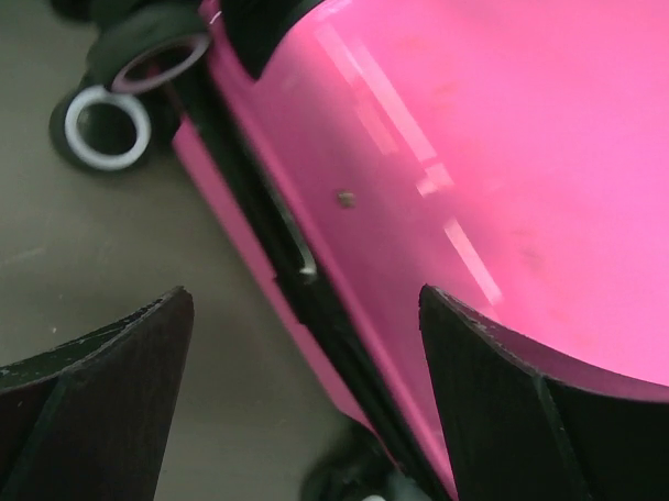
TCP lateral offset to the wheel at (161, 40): left by 63 millimeters
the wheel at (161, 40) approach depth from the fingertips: 96 millimeters
